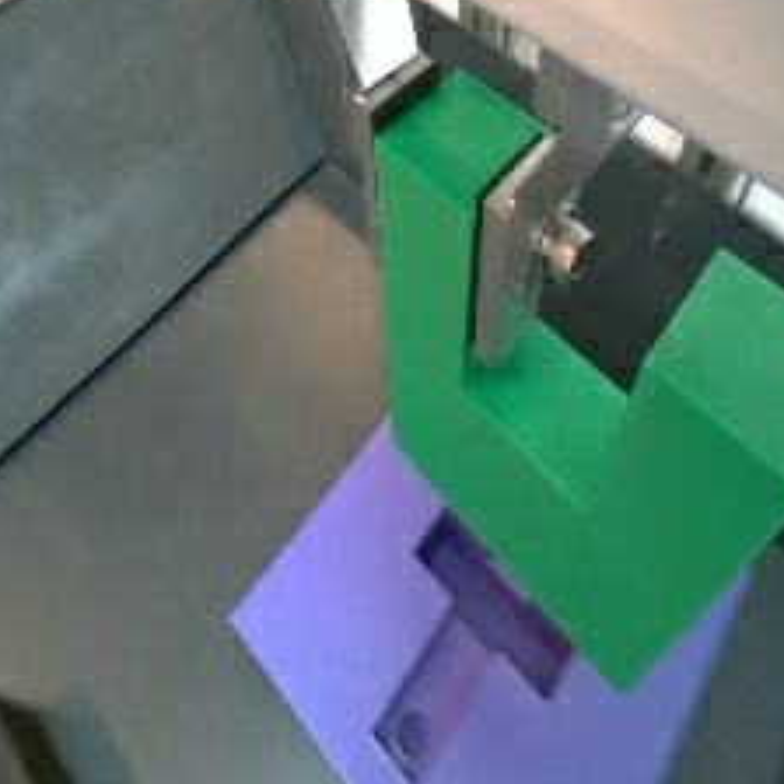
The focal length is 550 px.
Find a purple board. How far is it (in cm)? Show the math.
Location: (449, 708)
Endpoints: (265, 578), (668, 756)
Apparent size = sqrt((668 - 265)^2 + (756 - 578)^2) = 441 px
Real size ≈ 24.6 cm
Distance = focal length * real size / apparent size = 550 * 24.6 / 441 = 30.7 cm
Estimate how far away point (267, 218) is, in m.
0.537
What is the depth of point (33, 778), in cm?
30.8
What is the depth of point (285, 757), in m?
0.349
